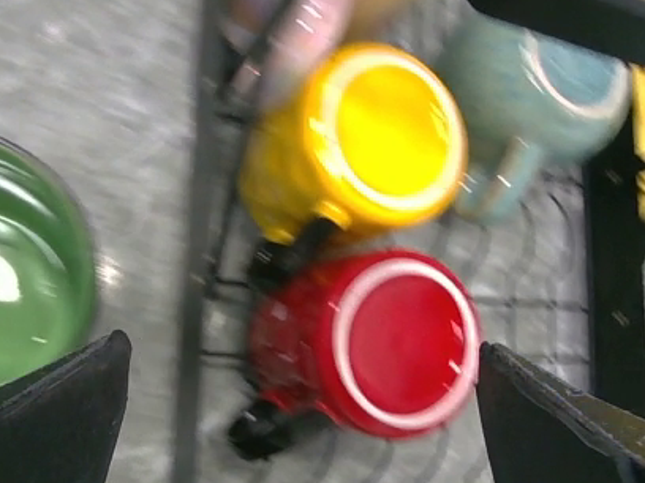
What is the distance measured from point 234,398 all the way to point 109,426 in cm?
20.4

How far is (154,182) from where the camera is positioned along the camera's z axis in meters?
0.339

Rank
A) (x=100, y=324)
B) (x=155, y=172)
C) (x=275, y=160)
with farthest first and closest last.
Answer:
(x=155, y=172)
(x=100, y=324)
(x=275, y=160)

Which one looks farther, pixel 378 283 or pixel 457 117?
pixel 457 117

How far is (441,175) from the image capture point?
282 mm

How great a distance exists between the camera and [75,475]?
11.6 cm

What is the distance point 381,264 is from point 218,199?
0.402 ft

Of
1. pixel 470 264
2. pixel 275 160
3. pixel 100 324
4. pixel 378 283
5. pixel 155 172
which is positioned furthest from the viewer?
pixel 470 264

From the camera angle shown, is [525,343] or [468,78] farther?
[525,343]

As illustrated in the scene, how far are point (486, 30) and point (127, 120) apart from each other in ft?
0.647

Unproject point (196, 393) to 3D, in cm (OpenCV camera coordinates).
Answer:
(-5.7, 7.0, 28.0)

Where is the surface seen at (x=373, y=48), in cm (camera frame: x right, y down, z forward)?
(2.3, -8.5, 27.7)

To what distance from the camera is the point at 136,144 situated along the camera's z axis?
33.9 cm

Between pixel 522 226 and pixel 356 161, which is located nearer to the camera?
pixel 356 161

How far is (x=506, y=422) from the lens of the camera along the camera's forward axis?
4.89 inches

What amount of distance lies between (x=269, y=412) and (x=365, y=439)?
3.42 inches

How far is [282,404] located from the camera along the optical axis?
0.298m

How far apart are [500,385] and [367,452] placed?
9.89 inches

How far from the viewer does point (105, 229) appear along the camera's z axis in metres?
0.324

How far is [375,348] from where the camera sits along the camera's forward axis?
25.3 cm

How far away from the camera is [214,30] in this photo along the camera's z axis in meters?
0.329

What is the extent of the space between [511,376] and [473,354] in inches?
6.07

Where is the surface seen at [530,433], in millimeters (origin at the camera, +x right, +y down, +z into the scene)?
(38, 35, 110)
